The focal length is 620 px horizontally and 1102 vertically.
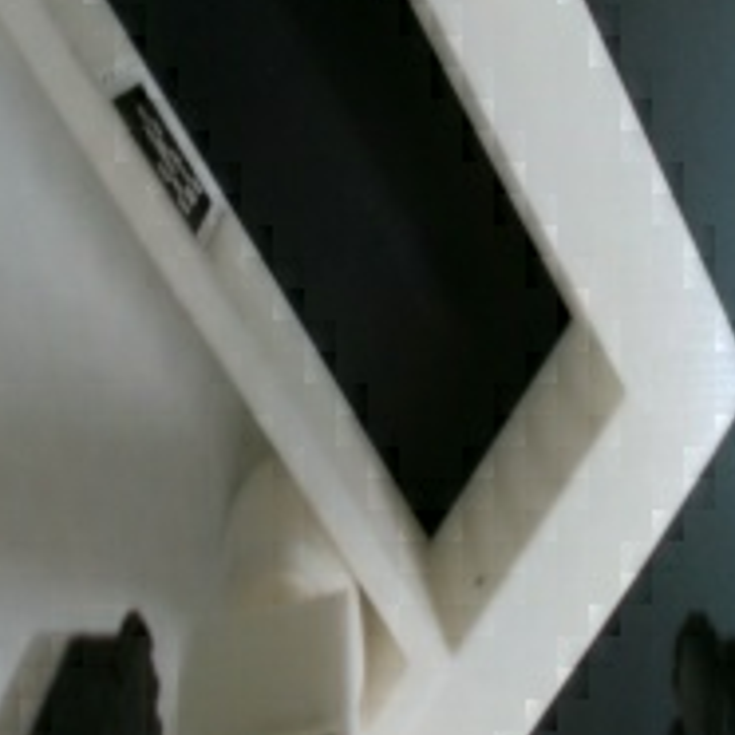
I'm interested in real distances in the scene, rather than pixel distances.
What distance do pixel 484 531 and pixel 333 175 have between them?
0.06 meters

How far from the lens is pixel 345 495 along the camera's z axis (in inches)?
4.90

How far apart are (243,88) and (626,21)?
0.09 meters

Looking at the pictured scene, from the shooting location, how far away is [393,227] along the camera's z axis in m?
0.14

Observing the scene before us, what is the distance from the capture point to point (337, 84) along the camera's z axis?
0.14 metres

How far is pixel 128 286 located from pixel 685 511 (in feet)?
0.47

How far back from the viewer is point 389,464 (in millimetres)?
154

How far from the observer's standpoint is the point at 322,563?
0.13 m

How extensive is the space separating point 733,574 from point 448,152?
0.10 metres

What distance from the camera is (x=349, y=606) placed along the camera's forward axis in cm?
11.3

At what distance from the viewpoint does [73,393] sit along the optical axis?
0.15m

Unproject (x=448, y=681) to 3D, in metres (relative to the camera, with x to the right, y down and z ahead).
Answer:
(0.017, 0.038, 0.134)

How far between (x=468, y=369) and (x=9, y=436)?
0.11 m

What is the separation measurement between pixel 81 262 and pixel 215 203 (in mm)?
34

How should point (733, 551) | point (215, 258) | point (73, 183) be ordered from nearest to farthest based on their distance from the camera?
point (215, 258), point (73, 183), point (733, 551)

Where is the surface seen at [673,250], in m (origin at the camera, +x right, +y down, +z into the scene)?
(0.059, -0.013, 0.121)

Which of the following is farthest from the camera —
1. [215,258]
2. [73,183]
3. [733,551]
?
[733,551]

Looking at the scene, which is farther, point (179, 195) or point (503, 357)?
point (503, 357)

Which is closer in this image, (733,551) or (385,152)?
(385,152)

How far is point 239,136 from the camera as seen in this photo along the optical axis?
0.14 m

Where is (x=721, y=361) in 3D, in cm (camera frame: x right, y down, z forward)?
(7.1, -0.1, 12.6)

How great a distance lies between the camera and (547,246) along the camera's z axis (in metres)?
0.12
